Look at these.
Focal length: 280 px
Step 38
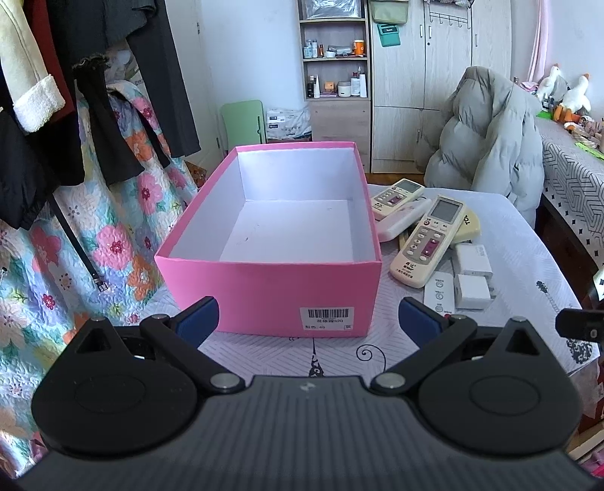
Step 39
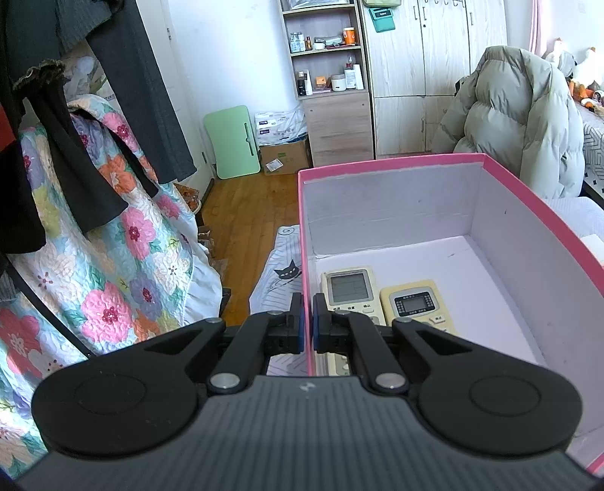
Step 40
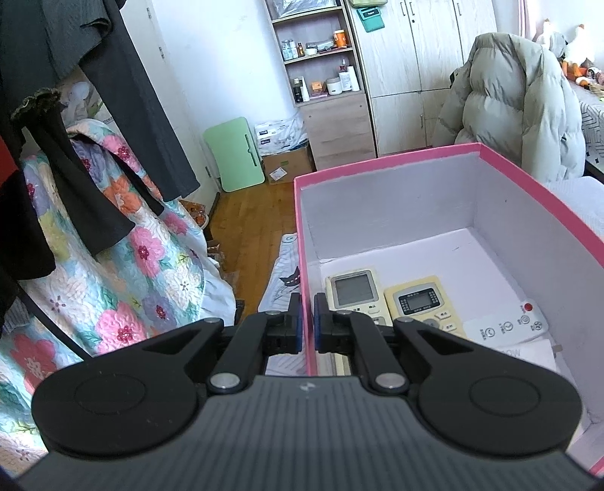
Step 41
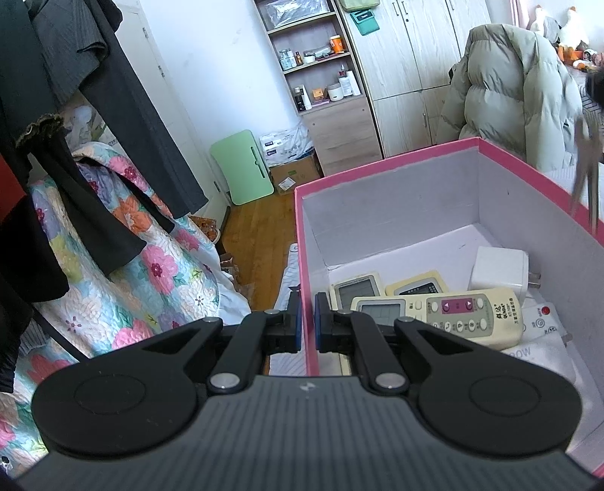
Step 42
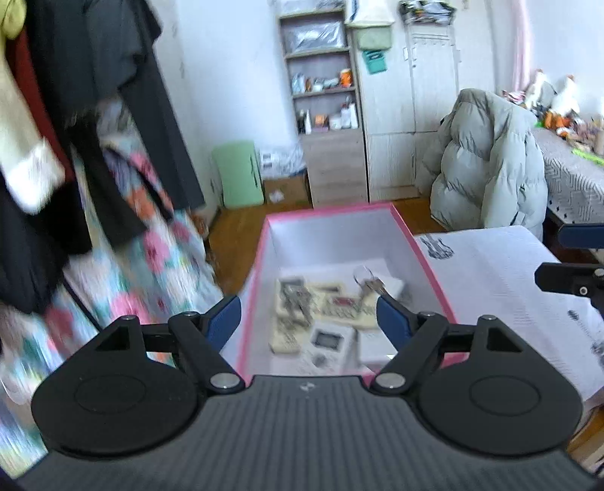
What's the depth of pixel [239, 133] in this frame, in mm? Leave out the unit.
2281
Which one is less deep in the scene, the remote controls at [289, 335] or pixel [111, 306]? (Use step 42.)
remote controls at [289, 335]
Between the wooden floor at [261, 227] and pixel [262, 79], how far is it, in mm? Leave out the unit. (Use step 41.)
1119
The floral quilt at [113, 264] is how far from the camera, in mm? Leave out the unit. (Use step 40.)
673
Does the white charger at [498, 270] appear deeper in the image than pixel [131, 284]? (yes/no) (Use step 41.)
no
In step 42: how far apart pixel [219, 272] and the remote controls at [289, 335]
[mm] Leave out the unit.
1504
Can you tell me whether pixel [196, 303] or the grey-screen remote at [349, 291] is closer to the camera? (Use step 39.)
grey-screen remote at [349, 291]
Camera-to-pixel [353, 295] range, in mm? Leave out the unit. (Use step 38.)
239
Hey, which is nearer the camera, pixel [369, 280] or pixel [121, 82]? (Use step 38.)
pixel [369, 280]
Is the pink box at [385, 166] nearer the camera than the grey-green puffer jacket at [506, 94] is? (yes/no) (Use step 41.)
yes
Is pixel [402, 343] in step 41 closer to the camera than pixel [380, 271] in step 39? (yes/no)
yes
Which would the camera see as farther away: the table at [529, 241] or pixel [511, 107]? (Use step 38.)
pixel [511, 107]
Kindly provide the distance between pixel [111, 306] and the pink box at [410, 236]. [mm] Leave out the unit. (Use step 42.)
783
